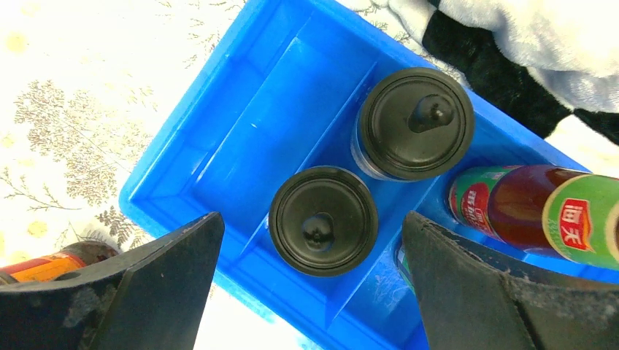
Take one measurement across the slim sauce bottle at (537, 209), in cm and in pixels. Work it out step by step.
Physical size ≈ 4.7 cm
Edges: (529, 252), (546, 166)
Size in pixels = √((546 - 529)² + (252 - 166)²) = 88 px
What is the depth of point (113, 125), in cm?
30.5
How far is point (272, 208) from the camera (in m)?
0.18
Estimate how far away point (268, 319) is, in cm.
20.7
